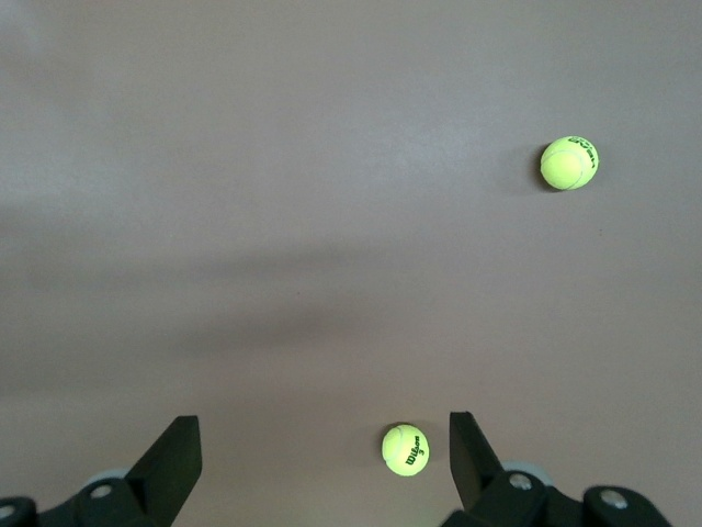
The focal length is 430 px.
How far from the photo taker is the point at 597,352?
0.61m

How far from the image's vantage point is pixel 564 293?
23.55 inches

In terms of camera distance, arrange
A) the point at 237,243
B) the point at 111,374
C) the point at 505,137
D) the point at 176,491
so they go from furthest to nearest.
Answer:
the point at 111,374 > the point at 237,243 > the point at 505,137 > the point at 176,491

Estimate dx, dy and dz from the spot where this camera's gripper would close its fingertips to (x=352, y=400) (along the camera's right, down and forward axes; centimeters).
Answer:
(0.9, 14.2, 47.1)

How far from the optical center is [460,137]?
0.57 m

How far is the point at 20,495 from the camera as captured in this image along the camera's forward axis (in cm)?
67.3

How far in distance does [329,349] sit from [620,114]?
1.667 ft

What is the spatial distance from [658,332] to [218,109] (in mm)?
692

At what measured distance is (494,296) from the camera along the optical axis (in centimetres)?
60.2

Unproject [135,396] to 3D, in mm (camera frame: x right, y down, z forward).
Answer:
(-334, 201, 645)

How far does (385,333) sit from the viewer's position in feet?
2.02

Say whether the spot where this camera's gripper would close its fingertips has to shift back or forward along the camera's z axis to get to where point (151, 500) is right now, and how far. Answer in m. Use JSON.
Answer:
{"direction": "back", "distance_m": 0.049}

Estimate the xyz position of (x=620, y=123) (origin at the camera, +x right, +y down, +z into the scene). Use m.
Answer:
(0.353, -0.187, 0.556)

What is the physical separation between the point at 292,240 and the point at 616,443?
571 mm

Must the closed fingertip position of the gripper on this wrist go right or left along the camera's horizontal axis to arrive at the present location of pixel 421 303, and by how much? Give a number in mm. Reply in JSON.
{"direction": "right", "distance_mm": 108}

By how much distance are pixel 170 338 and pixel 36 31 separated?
0.45 metres

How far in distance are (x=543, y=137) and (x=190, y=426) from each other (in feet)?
1.85

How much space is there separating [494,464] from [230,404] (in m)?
0.59

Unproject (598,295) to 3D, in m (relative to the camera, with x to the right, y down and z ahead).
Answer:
(0.346, 0.043, 0.597)

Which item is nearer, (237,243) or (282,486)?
(237,243)

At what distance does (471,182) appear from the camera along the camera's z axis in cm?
57.6

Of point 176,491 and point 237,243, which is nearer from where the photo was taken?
point 176,491

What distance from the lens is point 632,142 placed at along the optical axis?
560 millimetres

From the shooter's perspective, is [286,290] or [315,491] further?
[315,491]

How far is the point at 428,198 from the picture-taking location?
582 mm

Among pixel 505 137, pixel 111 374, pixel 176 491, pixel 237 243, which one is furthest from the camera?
pixel 111 374

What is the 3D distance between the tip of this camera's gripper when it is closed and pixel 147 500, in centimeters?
6.7
